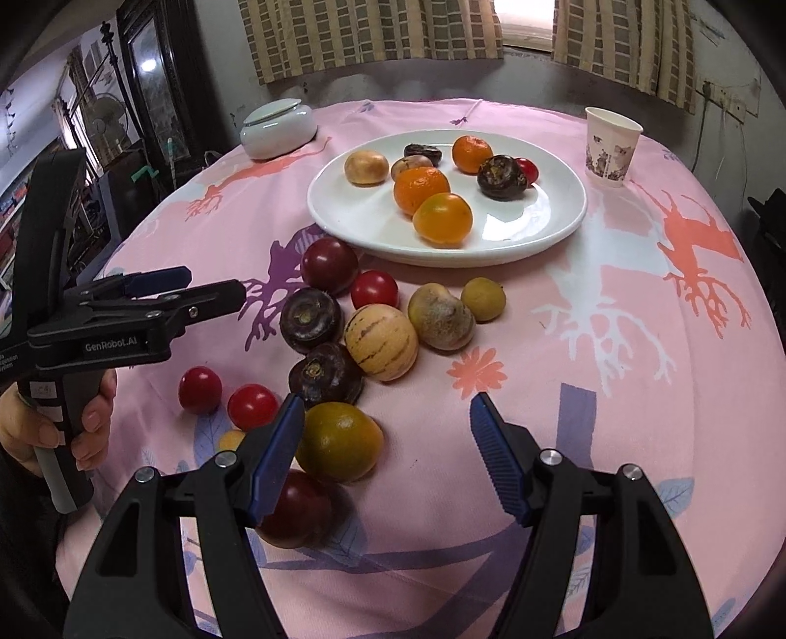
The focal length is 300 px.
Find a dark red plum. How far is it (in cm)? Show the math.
Position in the image: (329, 266)
Edge pixels: (319, 289), (341, 241)
Apparent span = sqrt((341 - 319)^2 + (289 - 241)^2) = 53 px
True span: about 3.5 cm
Depth = focal length * true span / apparent span = 300 * 3.5 / 53 = 19.8 cm
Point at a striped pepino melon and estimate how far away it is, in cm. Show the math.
Position in the image: (381, 340)
Edge pixels: (358, 309), (406, 372)
Apparent span = sqrt((406 - 358)^2 + (372 - 309)^2) = 79 px
True span: about 4.0 cm
Depth = focal length * true span / apparent span = 300 * 4.0 / 79 = 15.2 cm
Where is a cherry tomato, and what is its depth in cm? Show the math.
Position in the image: (375, 290)
Edge pixels: (349, 289), (398, 288)
Apparent span = sqrt((398 - 349)^2 + (289 - 288)^2) = 49 px
True span: about 3.0 cm
Depth = focal length * true span / apparent span = 300 * 3.0 / 49 = 18.4 cm
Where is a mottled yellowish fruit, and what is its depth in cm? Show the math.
Position in the image: (441, 317)
Edge pixels: (410, 298), (468, 342)
Apparent span = sqrt((468 - 410)^2 + (342 - 298)^2) = 73 px
True span: about 3.9 cm
Depth = focal length * true span / apparent span = 300 * 3.9 / 73 = 16.0 cm
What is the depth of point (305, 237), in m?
0.254
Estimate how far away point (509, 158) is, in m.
0.236
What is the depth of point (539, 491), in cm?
6.4
